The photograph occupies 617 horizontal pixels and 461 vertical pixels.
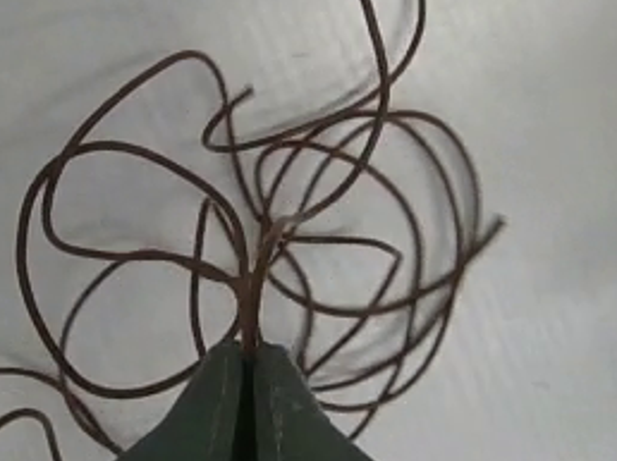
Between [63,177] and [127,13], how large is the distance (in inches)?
1.75

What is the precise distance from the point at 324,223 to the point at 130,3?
74mm

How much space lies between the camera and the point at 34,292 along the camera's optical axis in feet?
0.781

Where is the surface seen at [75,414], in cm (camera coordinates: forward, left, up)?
(24.6, 6.5, -5.0)

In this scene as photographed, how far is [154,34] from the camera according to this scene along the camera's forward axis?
0.230 meters

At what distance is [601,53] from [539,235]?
0.049 m

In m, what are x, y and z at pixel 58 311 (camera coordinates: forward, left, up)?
(0.240, 0.068, -0.021)

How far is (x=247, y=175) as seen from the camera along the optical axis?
24.0 cm

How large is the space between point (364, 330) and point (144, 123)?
0.080 meters

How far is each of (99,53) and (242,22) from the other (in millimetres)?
36

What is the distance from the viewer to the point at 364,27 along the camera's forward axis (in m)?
0.237

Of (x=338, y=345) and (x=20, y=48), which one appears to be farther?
(x=338, y=345)

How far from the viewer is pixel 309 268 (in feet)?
0.811

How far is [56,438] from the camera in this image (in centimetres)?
24.7

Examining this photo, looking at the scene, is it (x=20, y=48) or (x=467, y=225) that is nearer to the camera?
(x=20, y=48)

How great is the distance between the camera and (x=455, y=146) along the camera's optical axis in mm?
246

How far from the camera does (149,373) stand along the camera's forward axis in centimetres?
24.7

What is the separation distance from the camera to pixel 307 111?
0.239 metres

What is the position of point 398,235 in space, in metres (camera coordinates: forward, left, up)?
(0.249, -0.021, -0.002)

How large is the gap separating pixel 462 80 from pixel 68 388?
0.131 metres
